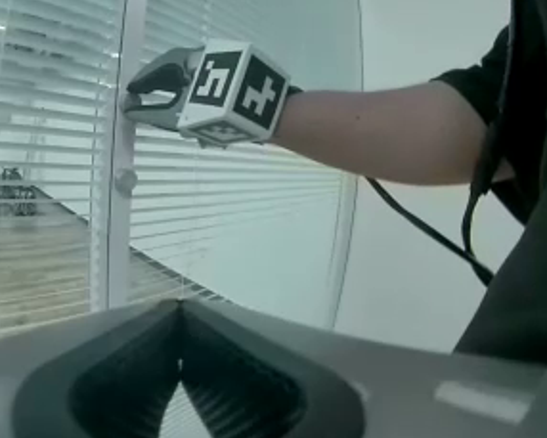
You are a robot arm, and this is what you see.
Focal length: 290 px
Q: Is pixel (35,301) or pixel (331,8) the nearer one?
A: pixel (35,301)
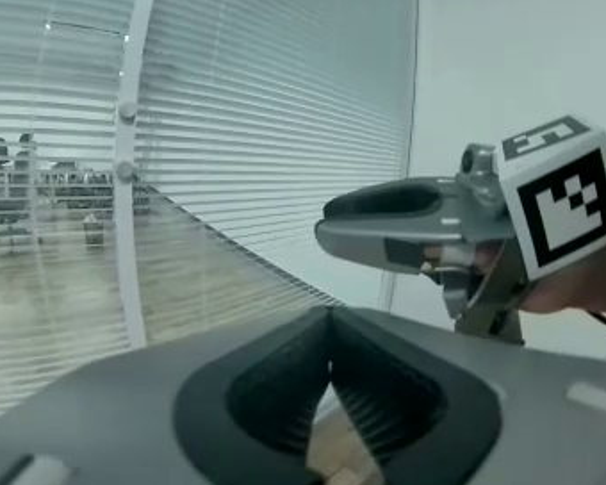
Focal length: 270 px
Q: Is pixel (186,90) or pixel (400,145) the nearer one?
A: pixel (186,90)
